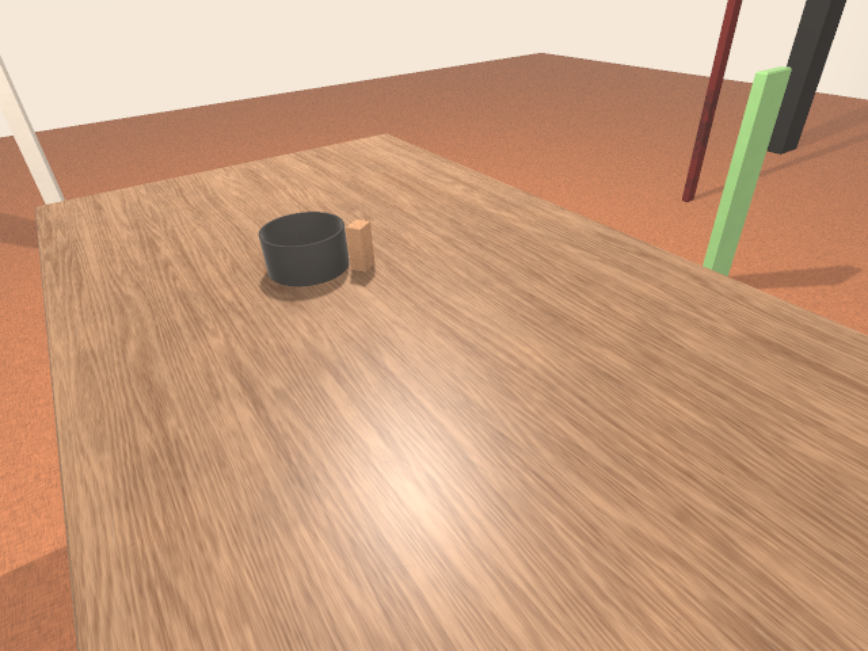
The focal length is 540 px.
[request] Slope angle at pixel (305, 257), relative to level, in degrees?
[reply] 90
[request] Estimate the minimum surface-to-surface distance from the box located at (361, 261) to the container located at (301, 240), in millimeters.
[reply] 6
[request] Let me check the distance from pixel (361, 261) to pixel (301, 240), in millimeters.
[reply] 108
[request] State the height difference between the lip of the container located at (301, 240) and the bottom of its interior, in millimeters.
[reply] 49
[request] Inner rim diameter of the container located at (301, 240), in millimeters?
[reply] 96
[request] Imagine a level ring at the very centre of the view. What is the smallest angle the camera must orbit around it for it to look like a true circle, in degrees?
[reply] 56
